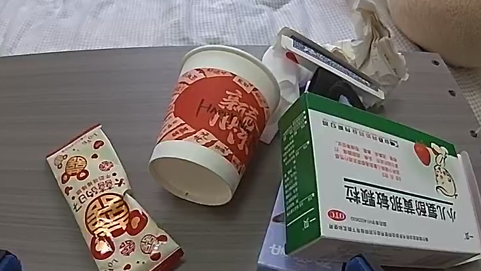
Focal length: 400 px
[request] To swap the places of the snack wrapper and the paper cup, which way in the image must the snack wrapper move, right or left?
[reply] Right
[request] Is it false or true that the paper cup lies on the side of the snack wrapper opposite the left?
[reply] True
